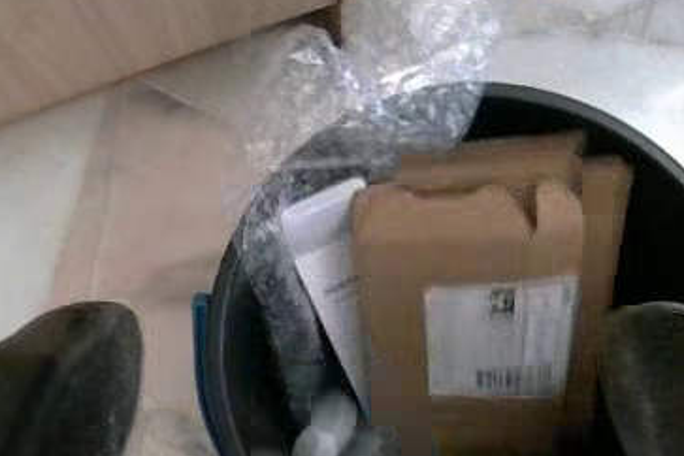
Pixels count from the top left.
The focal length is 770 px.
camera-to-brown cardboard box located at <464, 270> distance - 45.0 centimetres
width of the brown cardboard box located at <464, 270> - 12.7 centimetres
